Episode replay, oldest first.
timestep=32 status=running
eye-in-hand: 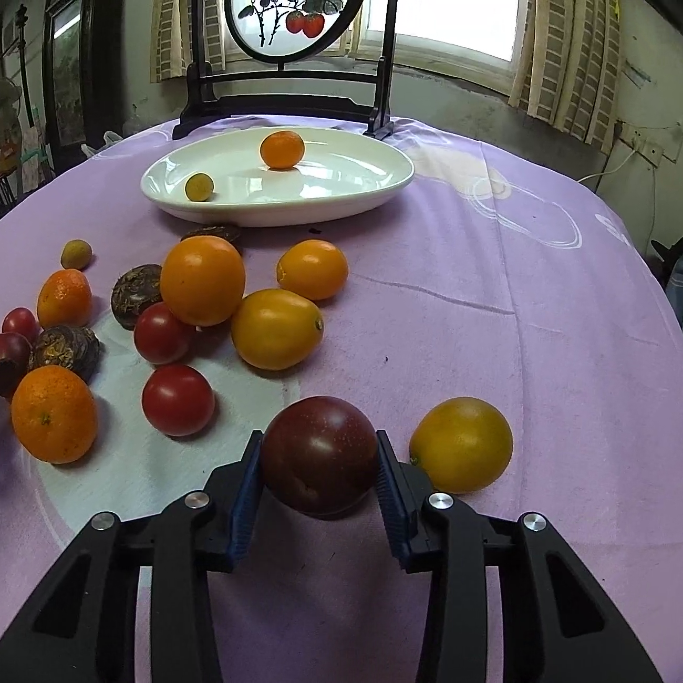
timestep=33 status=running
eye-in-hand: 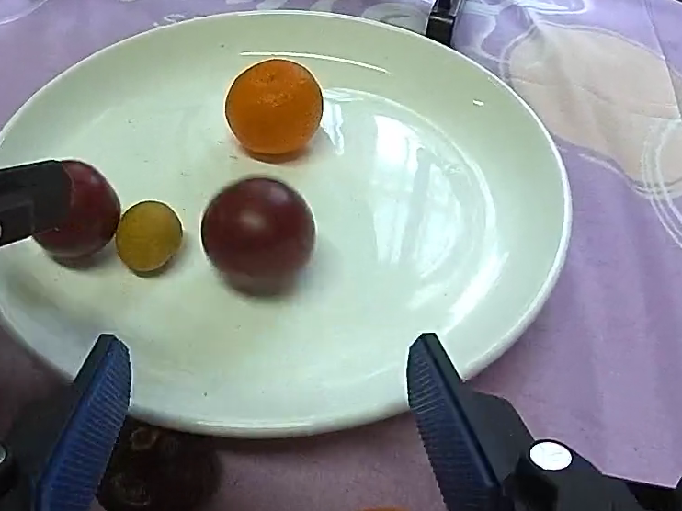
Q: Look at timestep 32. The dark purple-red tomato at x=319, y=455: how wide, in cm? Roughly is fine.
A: 4 centimetres
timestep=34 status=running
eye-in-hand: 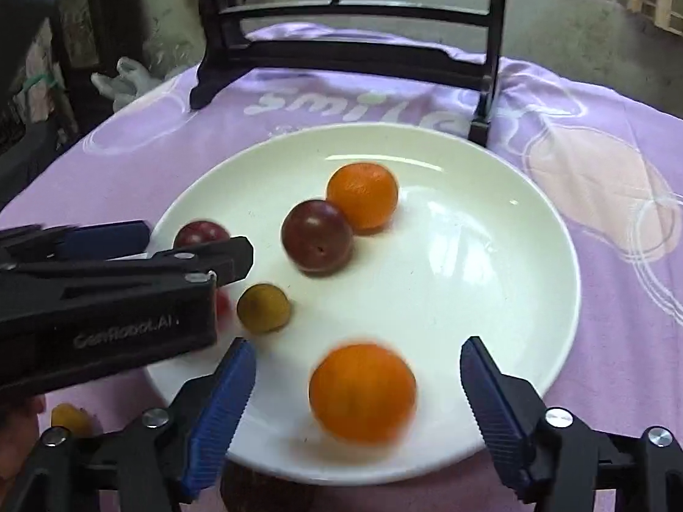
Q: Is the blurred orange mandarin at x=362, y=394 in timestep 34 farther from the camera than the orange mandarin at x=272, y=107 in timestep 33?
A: No
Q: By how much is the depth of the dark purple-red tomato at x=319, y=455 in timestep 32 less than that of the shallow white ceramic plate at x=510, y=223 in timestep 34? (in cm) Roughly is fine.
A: 13 centimetres
